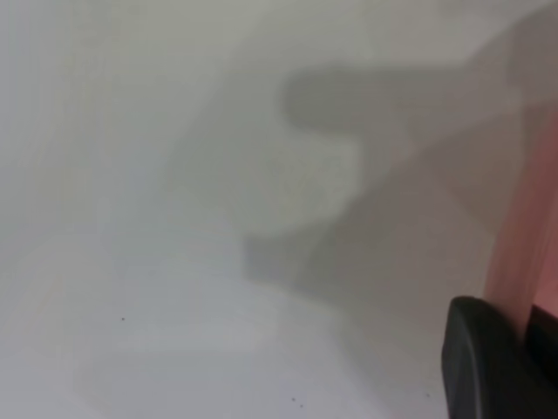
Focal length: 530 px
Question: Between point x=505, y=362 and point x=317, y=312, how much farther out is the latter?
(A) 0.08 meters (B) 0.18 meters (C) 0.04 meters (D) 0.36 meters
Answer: B

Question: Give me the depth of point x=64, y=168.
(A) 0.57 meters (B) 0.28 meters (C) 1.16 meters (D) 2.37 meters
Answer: B

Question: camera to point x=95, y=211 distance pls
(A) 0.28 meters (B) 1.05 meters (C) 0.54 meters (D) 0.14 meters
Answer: A

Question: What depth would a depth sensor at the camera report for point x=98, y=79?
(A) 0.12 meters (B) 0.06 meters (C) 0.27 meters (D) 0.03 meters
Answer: C

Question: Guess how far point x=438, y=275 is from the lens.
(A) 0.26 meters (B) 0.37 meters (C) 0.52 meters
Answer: A

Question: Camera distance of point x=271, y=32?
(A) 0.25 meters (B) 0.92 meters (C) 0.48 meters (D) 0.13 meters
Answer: A

